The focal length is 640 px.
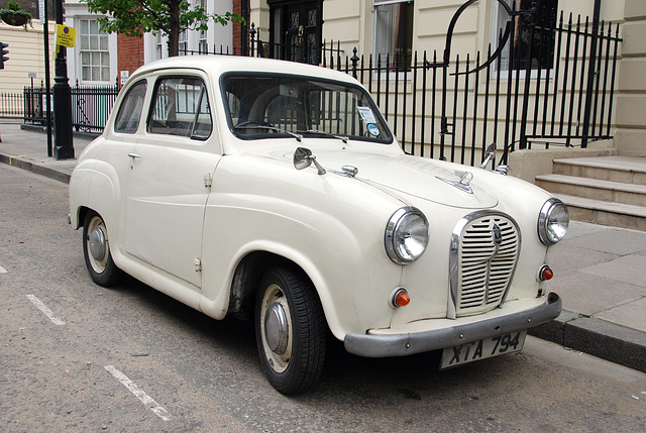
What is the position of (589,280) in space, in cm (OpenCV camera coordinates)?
(225, 54, 538)

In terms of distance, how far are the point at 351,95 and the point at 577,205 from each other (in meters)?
4.01

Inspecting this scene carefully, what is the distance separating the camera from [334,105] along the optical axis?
4.77 m

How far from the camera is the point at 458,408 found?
135 inches

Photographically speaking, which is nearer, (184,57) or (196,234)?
(196,234)

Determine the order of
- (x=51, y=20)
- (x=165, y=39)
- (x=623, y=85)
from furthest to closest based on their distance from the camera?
(x=51, y=20) → (x=165, y=39) → (x=623, y=85)

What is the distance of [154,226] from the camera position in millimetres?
4418

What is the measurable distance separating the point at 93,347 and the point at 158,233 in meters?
0.85

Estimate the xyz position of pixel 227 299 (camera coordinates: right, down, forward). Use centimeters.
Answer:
(-56, 48, 373)

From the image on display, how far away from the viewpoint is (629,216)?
7172mm

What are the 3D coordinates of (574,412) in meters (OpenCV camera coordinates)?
(1.37, 1.06, 3.47)

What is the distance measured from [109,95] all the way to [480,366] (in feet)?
54.8

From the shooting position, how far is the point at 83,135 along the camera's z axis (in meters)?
19.3

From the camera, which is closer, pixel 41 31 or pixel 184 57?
pixel 184 57

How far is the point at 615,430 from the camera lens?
328 centimetres

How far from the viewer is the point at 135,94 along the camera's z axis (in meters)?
5.13

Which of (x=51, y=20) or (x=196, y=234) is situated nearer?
(x=196, y=234)

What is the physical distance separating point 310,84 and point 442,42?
23.8 feet

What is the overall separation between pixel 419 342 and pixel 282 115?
2.02 metres

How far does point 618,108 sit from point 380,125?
5830 millimetres

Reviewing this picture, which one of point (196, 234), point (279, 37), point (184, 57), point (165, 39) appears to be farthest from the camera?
point (165, 39)

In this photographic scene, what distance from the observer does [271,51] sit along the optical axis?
14.3 meters

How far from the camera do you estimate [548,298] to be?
3771 mm
